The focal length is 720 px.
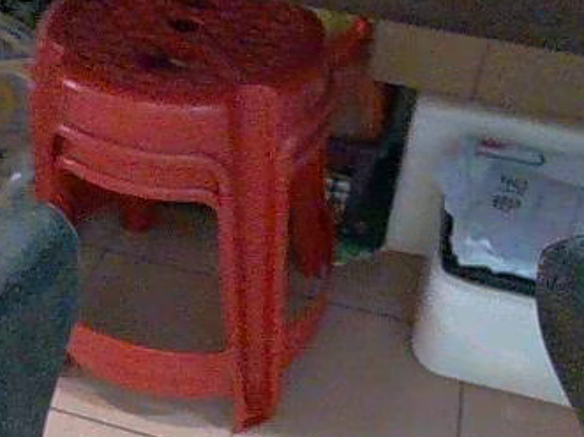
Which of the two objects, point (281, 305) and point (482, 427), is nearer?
point (281, 305)

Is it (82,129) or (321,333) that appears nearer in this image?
(82,129)

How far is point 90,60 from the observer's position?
67.0cm

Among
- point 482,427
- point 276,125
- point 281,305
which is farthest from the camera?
point 482,427

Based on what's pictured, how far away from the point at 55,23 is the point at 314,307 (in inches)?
17.88

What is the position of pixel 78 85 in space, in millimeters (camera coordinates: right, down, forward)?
(-195, -121, 649)

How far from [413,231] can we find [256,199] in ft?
1.56

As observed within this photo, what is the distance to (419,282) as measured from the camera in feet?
3.65

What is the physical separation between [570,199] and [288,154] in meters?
0.39

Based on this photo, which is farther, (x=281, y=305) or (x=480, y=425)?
(x=480, y=425)

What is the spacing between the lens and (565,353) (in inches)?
3.88

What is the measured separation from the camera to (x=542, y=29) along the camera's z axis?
41.4 centimetres

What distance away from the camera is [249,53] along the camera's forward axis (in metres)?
0.70

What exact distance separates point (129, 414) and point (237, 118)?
1.529 ft

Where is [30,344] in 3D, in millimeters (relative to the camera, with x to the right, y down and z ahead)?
(-30, 14, 80)

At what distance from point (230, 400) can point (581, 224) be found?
488mm

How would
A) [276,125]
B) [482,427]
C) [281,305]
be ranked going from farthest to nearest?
[482,427], [281,305], [276,125]

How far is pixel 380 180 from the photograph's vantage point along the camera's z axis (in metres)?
1.12

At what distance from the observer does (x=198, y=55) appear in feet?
2.27

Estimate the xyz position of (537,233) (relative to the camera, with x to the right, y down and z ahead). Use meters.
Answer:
(0.280, 0.017, 0.838)

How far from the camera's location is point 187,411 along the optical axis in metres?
0.93

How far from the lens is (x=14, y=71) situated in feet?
2.93

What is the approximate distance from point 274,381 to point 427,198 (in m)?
0.37
